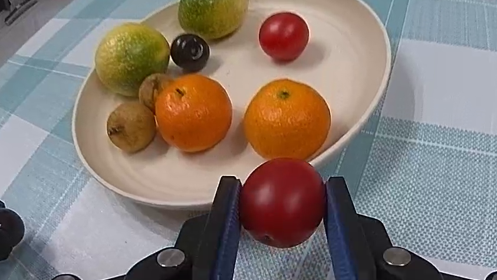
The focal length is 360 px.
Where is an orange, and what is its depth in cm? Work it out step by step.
Position in the image: (288, 117)
Opposite edges: (244, 118), (330, 120)
Apparent size = sqrt((330 - 244)**2 + (120 - 118)**2) = 86 px
Actual size ~ 3.7 cm
Distance from the camera = focal length * actual size / apparent size = 360 * 3.7 / 86 = 15.5 cm
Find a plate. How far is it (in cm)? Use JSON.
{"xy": [347, 57], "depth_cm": 20.7}
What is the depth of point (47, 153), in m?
0.205
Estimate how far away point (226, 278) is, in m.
0.077
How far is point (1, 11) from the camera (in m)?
1.604
